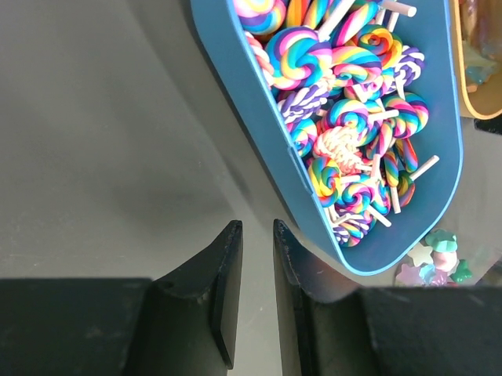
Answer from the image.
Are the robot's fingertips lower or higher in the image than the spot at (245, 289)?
higher
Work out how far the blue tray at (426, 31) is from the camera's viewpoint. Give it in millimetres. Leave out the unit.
149
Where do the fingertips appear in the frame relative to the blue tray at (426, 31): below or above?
below
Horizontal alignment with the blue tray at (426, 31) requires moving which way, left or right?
right
